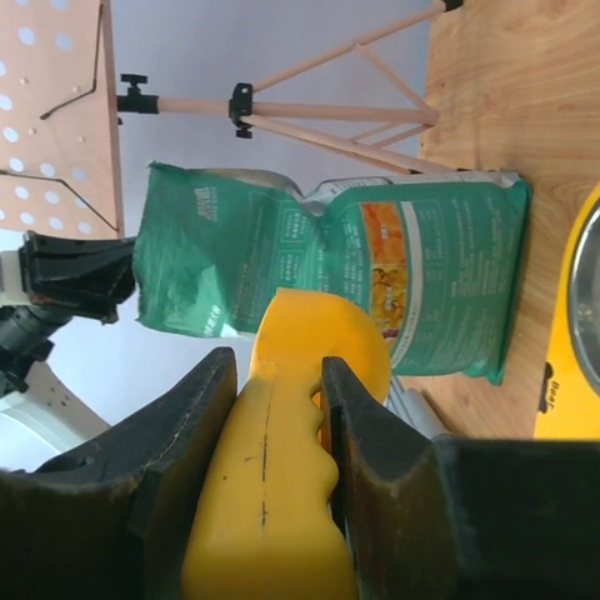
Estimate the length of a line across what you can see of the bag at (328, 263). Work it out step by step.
Real size ≈ 35.3 cm
Endpoints: (136, 248), (518, 278)
Size in the image = √((518 − 136)² + (278 − 248)²) = 383 px
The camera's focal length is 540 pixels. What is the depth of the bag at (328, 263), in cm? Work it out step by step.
Distance = focal length × real size ÷ size in the image = 540 × 35.3 ÷ 383 = 49.8 cm
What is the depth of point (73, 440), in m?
0.646
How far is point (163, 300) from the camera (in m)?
0.457
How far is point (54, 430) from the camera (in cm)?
63.1
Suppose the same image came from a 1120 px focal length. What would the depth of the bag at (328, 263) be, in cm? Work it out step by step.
Distance = focal length × real size ÷ size in the image = 1120 × 35.3 ÷ 383 = 103.2 cm
